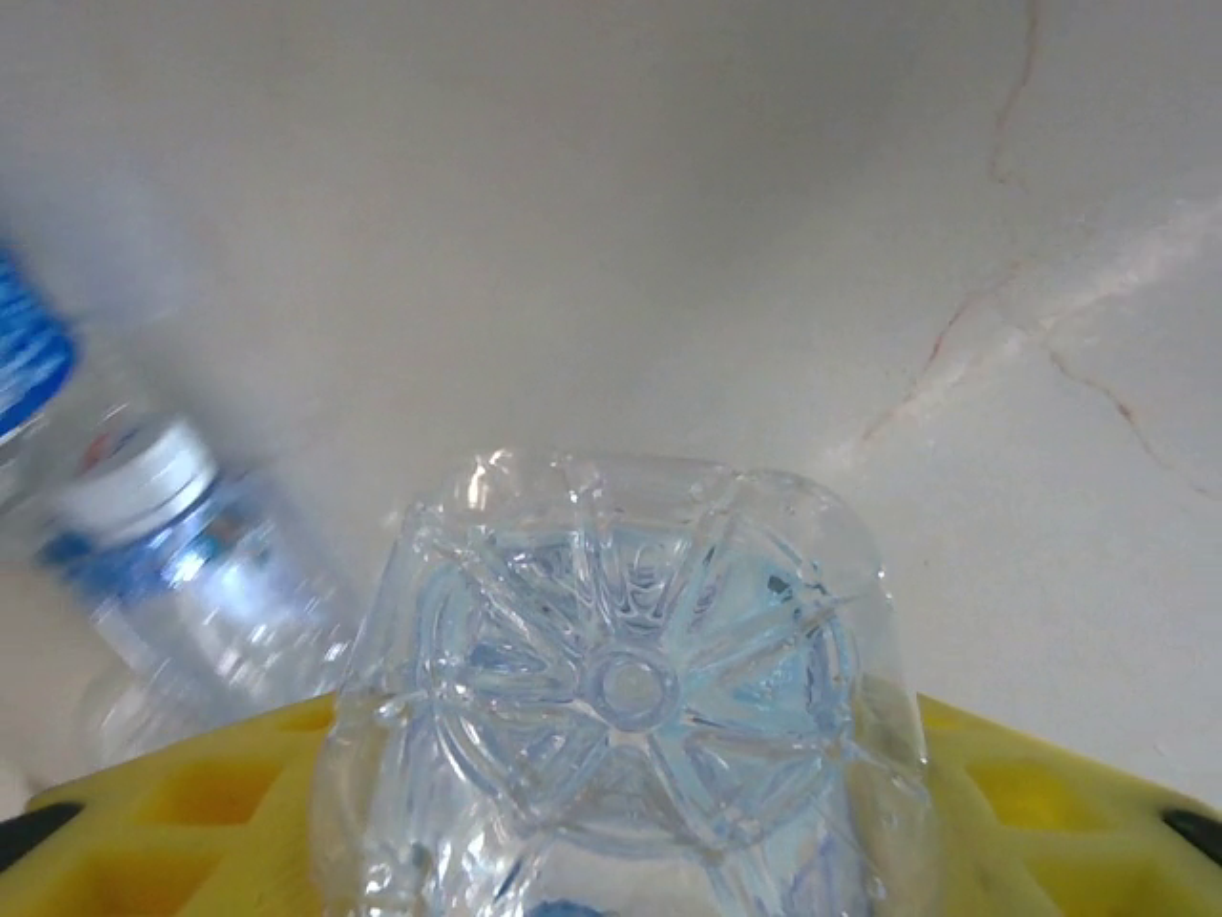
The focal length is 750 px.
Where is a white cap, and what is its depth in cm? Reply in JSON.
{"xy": [159, 469], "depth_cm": 18.0}
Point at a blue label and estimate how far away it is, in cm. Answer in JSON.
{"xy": [35, 344], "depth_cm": 17.7}
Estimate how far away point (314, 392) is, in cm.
19.0
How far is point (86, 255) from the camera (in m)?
0.18
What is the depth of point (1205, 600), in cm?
15.0
